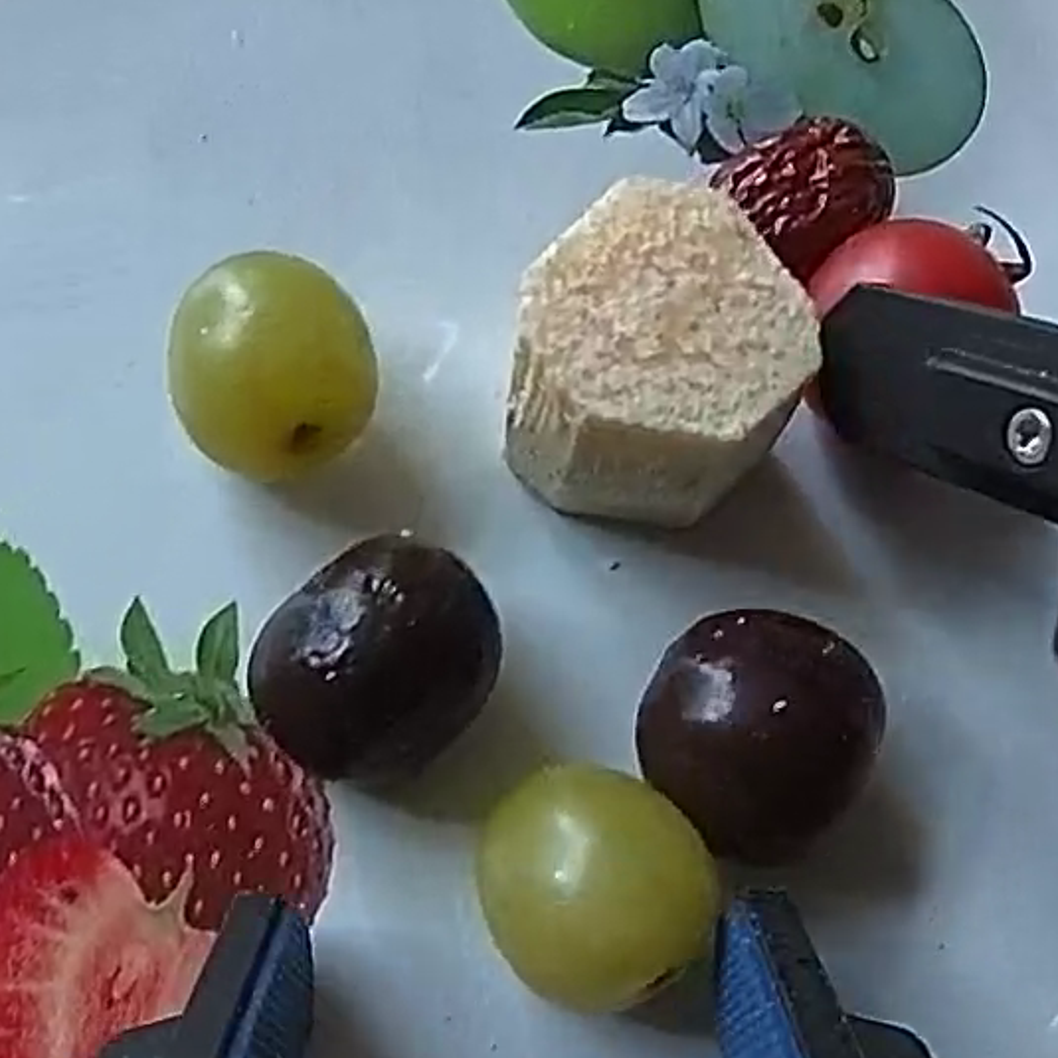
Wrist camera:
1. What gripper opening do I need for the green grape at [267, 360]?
2 centimeters
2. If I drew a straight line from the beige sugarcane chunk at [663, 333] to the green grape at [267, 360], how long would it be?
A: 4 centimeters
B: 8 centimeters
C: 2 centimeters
A
